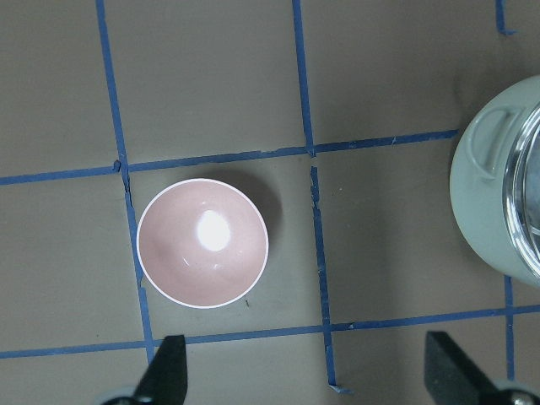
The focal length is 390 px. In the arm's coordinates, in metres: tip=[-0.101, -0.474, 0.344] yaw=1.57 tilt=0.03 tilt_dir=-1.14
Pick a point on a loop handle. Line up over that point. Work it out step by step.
Loop handle: pixel (485, 143)
Going straight down, the gripper lands at: (288, 217)
Offset right in the image ~ 0.203 m
Offset up in the image ~ 0.088 m
Image right, in the arm's axes = (cos(yaw), sin(yaw)) = (cos(1.57), sin(1.57)) = (0.001, 1.000)
Image up, in the arm's axes = (-sin(yaw), cos(yaw)) = (-1.000, 0.001)
Move = offset right * image right + offset up * image up = 0.203 * (0.001, 1.000) + 0.088 * (-1.000, 0.001) = (-0.088, 0.203) m
Target = tip + move = (-0.101, -0.474) + (-0.088, 0.203) = (-0.189, -0.271) m
Length of the move = sqrt((-0.088)**2 + 0.203**2) = 0.221 m
Lined up already (within 0.02 m)? 0.221 >= 0.02, so no
